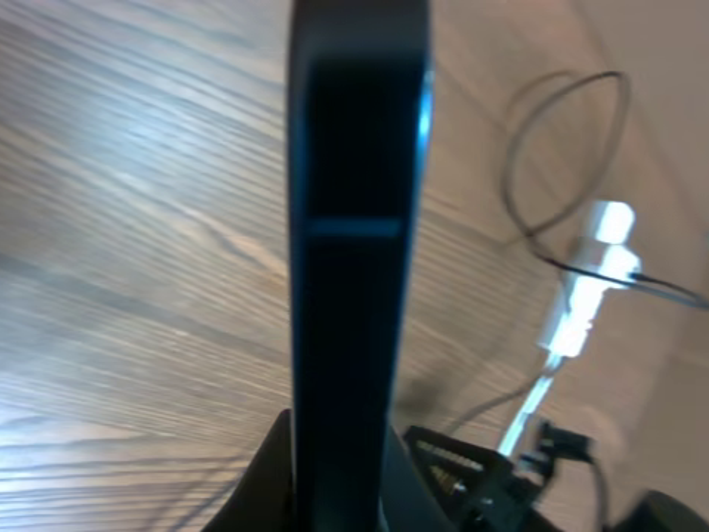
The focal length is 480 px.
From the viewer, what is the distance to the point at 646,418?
0.934 meters

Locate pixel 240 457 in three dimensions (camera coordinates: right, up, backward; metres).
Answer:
(-0.097, -0.162, -0.399)

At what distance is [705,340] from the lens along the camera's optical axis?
36.29 inches

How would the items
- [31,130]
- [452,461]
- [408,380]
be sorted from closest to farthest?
1. [31,130]
2. [452,461]
3. [408,380]

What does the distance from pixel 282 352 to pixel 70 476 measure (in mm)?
176

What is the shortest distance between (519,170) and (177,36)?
37.6 cm

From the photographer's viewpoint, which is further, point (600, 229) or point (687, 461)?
point (687, 461)

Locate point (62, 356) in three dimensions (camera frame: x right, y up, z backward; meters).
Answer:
(-0.188, -0.059, -0.295)

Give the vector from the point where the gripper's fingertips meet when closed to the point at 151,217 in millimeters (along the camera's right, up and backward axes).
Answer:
(-126, 66, -214)

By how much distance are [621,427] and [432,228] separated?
66.3 centimetres

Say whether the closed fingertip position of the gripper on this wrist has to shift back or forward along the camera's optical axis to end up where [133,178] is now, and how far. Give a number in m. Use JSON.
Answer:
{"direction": "forward", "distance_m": 0.201}

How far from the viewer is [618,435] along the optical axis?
89.2 cm

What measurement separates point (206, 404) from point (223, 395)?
0.050ft

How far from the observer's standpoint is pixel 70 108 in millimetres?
265

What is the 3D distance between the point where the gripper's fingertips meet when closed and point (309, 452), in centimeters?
4.1

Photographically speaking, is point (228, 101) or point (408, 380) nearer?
point (228, 101)

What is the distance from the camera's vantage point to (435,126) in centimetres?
44.0

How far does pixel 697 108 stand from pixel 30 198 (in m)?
0.701

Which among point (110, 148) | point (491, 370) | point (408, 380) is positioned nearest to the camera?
point (110, 148)

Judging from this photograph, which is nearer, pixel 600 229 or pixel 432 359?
pixel 432 359

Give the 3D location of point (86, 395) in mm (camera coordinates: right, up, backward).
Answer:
(-181, -87, -310)

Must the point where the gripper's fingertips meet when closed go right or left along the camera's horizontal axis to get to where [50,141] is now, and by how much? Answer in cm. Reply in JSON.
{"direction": "left", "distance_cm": 16.7}

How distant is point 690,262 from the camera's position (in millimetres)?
887

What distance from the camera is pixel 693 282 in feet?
3.009

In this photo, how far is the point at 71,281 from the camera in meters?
0.288

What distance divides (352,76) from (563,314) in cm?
65.2

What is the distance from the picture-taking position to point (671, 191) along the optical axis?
0.766m
